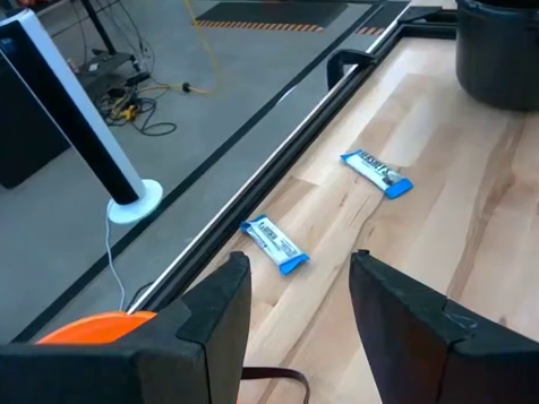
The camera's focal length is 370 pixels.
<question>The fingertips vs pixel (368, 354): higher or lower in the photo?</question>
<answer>higher</answer>
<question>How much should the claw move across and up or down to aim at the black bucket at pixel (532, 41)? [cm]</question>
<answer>26.8 cm right; 8.6 cm up</answer>
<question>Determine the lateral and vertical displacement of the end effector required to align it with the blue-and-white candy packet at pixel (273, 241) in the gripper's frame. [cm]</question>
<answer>0.6 cm left; 11.9 cm down</answer>
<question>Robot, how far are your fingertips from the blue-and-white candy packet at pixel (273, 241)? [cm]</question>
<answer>28.9 cm</answer>
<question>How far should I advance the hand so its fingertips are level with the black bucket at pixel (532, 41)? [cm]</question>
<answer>32.3 cm</answer>
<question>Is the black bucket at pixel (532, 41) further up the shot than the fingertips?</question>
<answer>yes</answer>
